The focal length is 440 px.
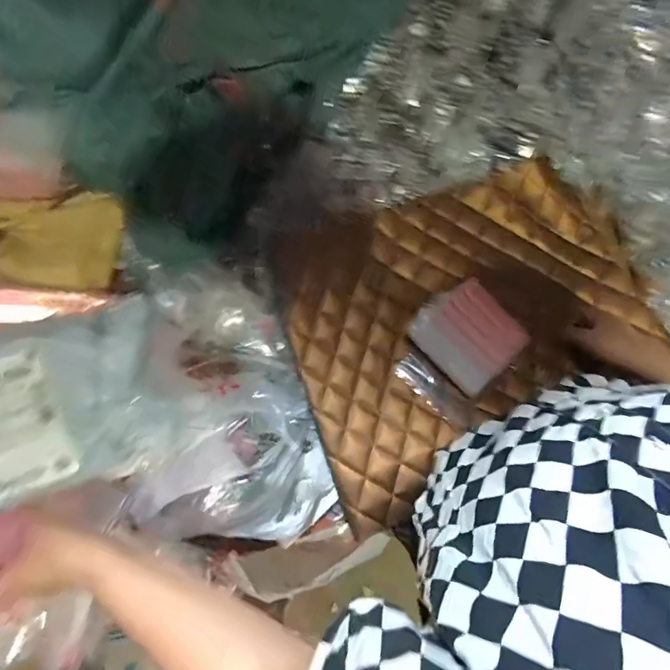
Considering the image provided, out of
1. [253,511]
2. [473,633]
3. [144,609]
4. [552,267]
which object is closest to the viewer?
[473,633]

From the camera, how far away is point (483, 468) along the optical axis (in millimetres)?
354

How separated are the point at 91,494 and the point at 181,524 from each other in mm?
107

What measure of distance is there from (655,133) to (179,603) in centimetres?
85.9

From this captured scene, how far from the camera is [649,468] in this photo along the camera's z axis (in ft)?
0.840

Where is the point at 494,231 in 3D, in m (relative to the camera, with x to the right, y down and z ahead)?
(0.249, -0.162, 0.690)

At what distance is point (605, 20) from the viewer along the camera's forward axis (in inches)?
23.26

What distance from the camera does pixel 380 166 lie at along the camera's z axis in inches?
26.13

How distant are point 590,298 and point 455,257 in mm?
215

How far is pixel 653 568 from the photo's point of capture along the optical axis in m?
0.190

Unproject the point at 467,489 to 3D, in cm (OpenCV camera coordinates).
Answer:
(10.5, 12.3, 35.1)

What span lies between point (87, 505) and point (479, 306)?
54.6cm

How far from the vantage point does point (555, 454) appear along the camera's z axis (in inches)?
11.79

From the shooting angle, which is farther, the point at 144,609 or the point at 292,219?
the point at 292,219

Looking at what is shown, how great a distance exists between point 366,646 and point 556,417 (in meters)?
0.230

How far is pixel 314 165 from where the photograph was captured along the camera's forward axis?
24.89 inches

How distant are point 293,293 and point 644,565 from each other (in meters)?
0.513

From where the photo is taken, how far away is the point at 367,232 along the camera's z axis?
2.187ft

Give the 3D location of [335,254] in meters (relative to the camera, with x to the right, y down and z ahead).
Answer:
(0.001, -0.119, 0.655)

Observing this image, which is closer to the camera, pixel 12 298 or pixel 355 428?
pixel 12 298

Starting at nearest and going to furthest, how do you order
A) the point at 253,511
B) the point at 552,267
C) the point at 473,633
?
the point at 473,633, the point at 253,511, the point at 552,267

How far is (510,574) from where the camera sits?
23.5 centimetres

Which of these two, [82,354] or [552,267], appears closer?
[82,354]
